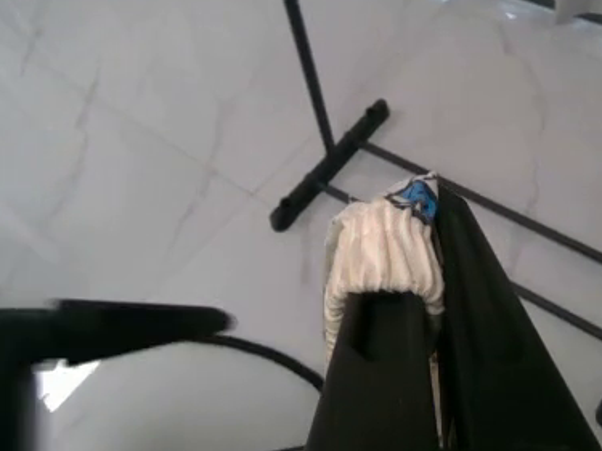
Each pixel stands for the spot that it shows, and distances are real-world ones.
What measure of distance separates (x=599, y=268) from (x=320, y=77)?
32.37 inches

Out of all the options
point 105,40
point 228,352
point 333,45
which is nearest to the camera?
point 228,352

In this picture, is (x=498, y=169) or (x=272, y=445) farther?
(x=498, y=169)

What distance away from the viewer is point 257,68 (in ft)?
4.655

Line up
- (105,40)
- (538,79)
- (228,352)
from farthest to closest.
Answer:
(105,40), (538,79), (228,352)

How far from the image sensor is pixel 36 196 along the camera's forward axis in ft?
4.316

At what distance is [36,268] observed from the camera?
1.198 meters

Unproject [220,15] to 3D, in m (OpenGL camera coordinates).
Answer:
(-0.235, 0.626, -1.576)

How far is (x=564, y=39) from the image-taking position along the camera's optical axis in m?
1.248

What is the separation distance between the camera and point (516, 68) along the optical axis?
1.235m

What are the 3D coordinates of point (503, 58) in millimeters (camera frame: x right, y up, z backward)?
(513, 426, -1260)

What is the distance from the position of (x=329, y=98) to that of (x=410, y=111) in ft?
0.691

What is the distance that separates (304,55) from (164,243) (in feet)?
1.686

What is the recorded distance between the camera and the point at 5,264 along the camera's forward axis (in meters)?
1.223

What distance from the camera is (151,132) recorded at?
4.468ft

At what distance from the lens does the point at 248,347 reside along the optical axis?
989 mm

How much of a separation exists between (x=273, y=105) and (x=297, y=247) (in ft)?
1.428

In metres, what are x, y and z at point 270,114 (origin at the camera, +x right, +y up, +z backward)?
(-0.074, 0.277, -1.316)

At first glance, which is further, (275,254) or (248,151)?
(248,151)

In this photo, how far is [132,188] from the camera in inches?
49.99

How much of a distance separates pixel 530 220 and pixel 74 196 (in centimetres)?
102.8

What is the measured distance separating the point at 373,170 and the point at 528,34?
1.947ft
